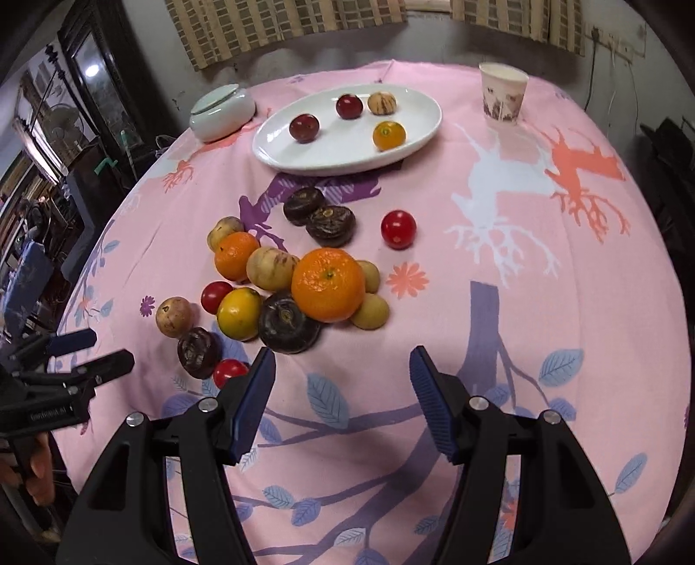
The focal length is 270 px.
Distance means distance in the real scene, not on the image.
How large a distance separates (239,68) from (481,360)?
1.36 meters

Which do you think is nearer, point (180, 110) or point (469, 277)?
point (469, 277)

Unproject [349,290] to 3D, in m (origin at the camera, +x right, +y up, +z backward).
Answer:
(0.003, -0.003, -0.152)

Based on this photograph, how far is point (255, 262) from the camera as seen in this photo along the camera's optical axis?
0.631ft

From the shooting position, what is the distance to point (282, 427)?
0.550ft

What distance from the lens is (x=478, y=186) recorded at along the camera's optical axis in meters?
0.24

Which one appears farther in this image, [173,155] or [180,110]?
[180,110]

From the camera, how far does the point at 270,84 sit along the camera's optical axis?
52.1 cm

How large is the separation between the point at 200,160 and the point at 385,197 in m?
0.36

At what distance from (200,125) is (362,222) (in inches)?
15.95

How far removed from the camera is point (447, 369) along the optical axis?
167mm

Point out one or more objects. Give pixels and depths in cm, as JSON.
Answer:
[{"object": "pale green lidded bowl", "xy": [221, 112], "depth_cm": 38.0}, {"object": "yellow-green citrus", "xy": [239, 313], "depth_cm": 18.6}, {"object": "paper cup", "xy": [502, 93], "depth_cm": 23.6}, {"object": "white oval plate", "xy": [303, 152], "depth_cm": 31.9}]

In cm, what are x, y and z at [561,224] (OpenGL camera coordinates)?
(20.9, 5.7, -18.9)

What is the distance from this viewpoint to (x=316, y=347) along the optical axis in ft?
0.64

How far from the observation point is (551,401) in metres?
0.13

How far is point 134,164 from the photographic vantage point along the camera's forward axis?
1.12 m

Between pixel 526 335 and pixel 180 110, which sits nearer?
pixel 526 335

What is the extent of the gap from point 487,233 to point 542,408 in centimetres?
15.2
